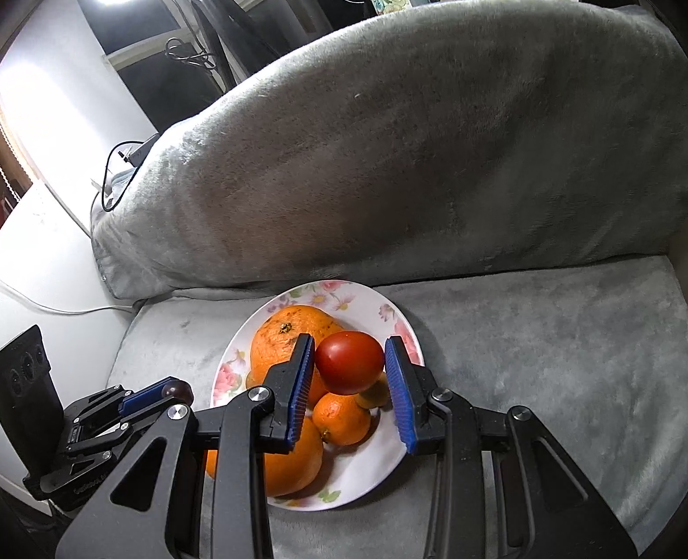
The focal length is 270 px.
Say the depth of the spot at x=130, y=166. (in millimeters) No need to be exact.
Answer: 281
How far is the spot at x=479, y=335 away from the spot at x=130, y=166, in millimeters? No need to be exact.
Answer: 472
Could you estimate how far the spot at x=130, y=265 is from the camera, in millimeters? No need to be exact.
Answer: 384
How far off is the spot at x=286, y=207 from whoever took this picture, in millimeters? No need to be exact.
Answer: 183
